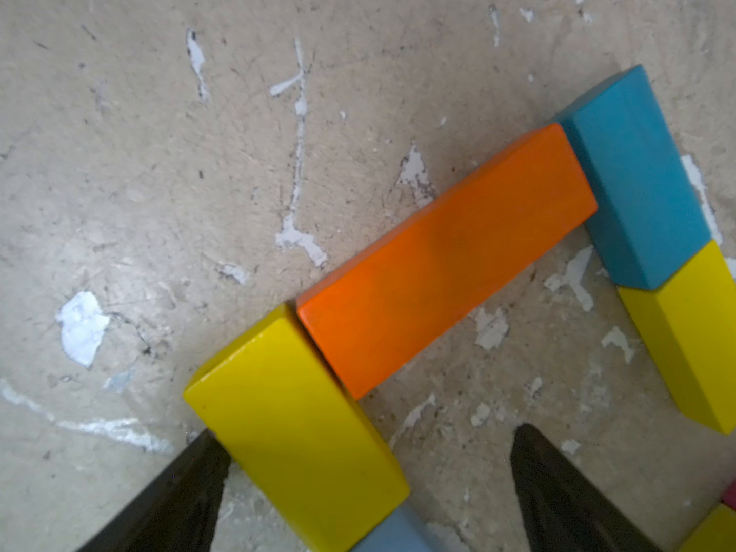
By my estimate, the corner yellow block @ <297, 422> is 8.8 centimetres from the camera.
The physical length of the teal block @ <635, 181> comes to roughly 6.1 centimetres.
The teal block @ <635, 181> sits 10.6 centimetres from the camera.
